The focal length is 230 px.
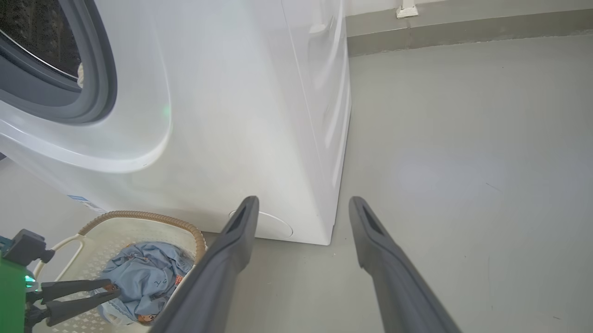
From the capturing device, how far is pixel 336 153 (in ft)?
1.32

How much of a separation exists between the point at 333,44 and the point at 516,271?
41.2cm

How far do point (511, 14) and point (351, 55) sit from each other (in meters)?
0.47

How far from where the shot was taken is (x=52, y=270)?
19.56 inches

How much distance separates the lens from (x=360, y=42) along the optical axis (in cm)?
76.3

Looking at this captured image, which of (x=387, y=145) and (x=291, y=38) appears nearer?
(x=291, y=38)

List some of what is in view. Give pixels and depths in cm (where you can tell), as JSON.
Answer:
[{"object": "grey-blue gasket", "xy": [92, 70], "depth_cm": 20.3}, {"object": "dark steel drum", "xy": [37, 37]}, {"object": "washing machine", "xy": [231, 115], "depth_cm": 18.9}]

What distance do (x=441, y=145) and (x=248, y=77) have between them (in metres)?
0.46

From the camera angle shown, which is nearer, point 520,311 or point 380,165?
point 520,311

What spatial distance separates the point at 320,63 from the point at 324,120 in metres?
0.07

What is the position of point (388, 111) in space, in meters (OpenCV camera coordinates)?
(0.233, -0.139, 0.582)

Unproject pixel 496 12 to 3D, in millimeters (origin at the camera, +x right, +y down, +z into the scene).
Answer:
(600, -463, 654)

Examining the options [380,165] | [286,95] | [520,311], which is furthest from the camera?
[380,165]

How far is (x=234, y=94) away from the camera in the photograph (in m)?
0.17

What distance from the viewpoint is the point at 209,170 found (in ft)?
0.87

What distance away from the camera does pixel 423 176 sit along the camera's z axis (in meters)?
0.43

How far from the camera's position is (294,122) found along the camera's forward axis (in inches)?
7.67

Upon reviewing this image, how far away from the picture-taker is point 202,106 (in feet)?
0.62
